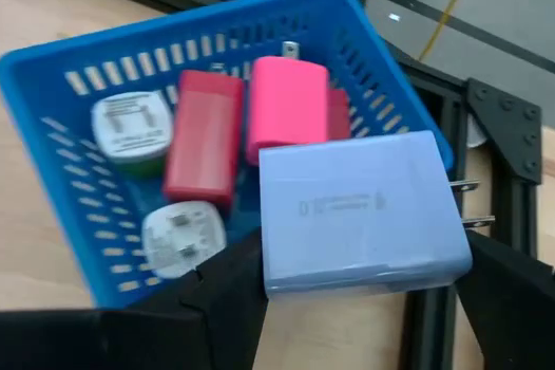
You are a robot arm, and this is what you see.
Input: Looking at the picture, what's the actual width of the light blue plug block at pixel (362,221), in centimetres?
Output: 5.0 centimetres
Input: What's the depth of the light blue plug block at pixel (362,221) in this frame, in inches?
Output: 3.4 inches
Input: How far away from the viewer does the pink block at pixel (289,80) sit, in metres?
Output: 0.144 metres
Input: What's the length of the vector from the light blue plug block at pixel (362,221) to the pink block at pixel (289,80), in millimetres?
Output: 83 millimetres
